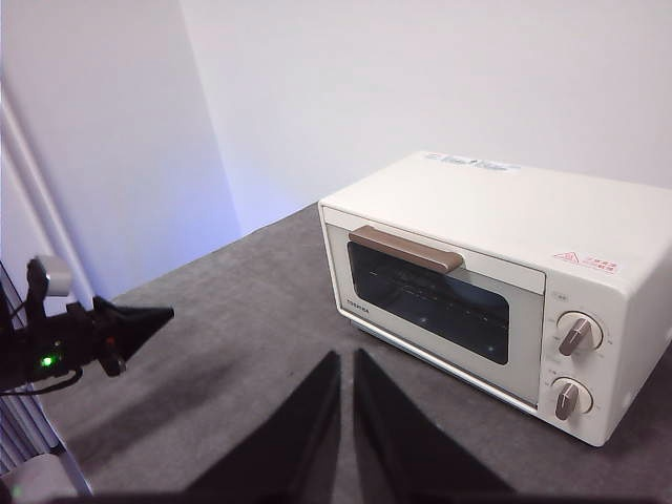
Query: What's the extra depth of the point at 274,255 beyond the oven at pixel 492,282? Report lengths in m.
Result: approximately 0.458 m
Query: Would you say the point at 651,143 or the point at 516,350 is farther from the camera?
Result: the point at 651,143
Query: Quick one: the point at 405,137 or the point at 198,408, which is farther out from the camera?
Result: the point at 405,137
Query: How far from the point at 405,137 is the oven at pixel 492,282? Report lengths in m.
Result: approximately 0.545 m
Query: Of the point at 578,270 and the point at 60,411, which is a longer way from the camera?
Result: the point at 60,411
